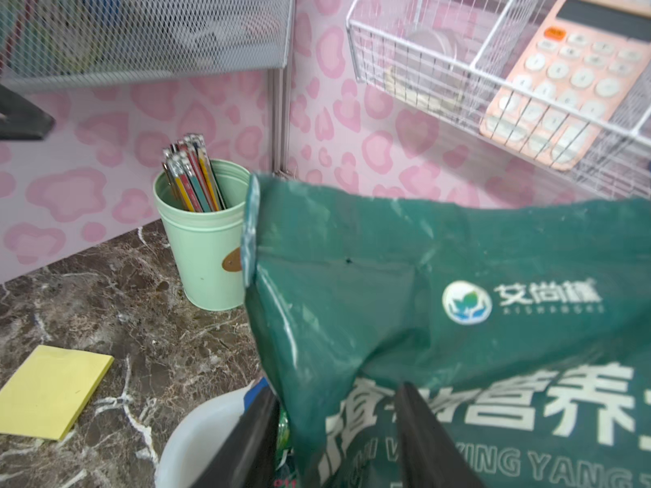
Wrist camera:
Q: How far from the tips of my gripper is the white basket at 631,163? [inches]
A: About 10.9 in
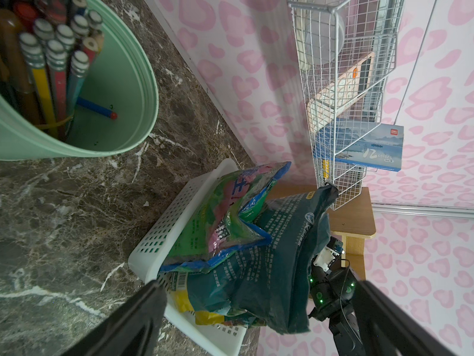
Q: How far from the tips of my gripper is the white basket at 225,344? [inches]
A: About 16.7 in
